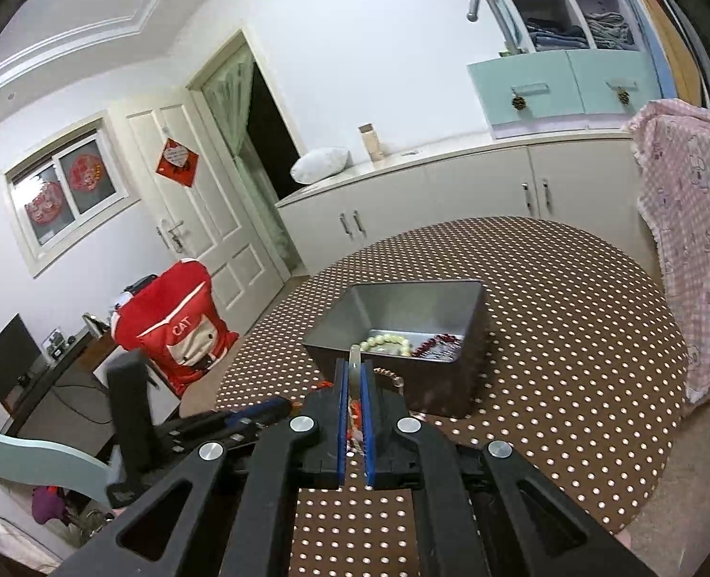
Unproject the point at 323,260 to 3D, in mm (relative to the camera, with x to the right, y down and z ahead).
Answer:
(-158, -141, 1440)

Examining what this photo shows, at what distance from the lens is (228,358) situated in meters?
0.978

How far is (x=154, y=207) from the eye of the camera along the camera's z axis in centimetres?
146.9

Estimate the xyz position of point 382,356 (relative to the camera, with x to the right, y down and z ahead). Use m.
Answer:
(0.019, 0.047, 0.198)

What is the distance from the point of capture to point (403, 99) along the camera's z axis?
3.959ft

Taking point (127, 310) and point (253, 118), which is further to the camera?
point (253, 118)

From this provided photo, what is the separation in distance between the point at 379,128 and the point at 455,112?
16.14 inches

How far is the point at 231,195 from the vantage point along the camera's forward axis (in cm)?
210.0

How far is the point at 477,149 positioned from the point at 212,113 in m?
2.163

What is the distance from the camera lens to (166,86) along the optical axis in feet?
5.423

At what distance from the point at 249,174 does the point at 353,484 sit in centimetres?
254.1

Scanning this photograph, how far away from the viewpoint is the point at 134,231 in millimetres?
1488

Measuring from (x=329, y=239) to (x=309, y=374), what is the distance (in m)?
1.078

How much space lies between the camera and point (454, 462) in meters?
0.060

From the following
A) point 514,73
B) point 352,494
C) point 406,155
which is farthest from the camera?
point 406,155

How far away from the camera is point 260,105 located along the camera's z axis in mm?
1887

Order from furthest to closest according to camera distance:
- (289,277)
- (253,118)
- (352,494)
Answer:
(289,277)
(253,118)
(352,494)

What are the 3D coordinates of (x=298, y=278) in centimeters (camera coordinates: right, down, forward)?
(-49.1, -8.7, 251.2)

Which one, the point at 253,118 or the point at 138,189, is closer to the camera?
the point at 138,189

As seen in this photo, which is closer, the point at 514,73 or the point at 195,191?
the point at 514,73

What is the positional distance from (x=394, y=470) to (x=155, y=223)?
1.985 m

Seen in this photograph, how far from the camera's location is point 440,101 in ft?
3.721

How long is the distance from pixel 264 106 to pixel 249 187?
0.697 m
